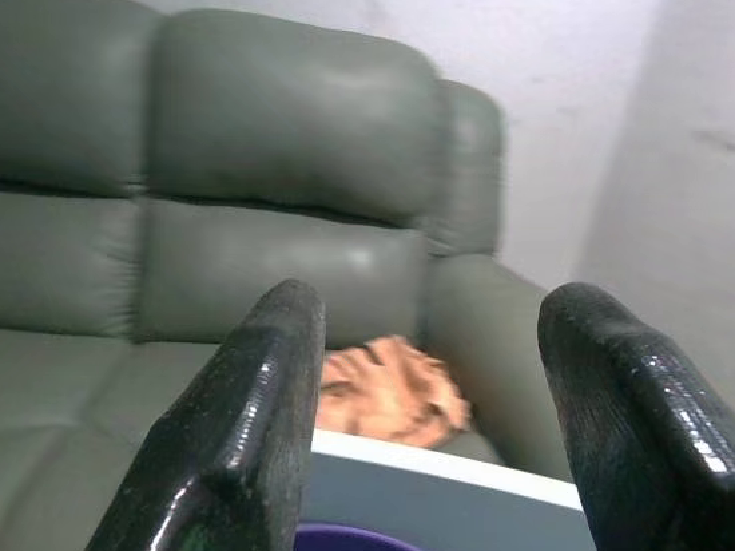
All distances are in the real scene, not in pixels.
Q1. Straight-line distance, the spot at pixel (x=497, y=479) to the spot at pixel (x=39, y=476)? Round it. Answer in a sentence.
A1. The direct distance between the spot at pixel (x=497, y=479) and the spot at pixel (x=39, y=476) works out to 54 centimeters.

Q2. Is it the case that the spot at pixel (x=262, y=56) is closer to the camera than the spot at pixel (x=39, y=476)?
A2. no

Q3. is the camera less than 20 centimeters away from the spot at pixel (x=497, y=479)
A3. no

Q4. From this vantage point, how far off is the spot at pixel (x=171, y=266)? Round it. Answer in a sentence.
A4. The depth of the spot at pixel (x=171, y=266) is 93 centimeters.

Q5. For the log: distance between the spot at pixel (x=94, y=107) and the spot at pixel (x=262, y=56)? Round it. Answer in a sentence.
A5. distance from the spot at pixel (x=94, y=107) to the spot at pixel (x=262, y=56) is roughly 29 centimeters

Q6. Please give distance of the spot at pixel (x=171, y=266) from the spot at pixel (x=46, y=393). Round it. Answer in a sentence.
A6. A straight line from the spot at pixel (x=171, y=266) to the spot at pixel (x=46, y=393) would be 26 centimeters long.

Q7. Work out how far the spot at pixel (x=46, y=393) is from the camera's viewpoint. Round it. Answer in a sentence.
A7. Seen from the camera, the spot at pixel (x=46, y=393) lies at a depth of 83 centimeters.

